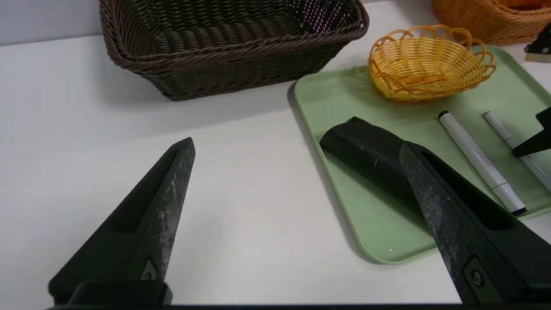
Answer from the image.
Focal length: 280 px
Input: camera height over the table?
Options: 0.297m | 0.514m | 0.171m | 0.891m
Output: 0.297m
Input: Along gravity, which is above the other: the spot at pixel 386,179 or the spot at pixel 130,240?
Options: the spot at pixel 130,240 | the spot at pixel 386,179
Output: the spot at pixel 130,240
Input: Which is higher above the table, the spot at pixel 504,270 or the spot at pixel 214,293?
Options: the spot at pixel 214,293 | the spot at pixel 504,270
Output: the spot at pixel 504,270
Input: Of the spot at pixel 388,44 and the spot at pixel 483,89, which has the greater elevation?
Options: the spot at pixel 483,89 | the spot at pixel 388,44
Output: the spot at pixel 388,44
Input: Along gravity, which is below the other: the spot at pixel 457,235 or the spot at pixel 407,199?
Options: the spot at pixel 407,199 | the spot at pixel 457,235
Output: the spot at pixel 407,199
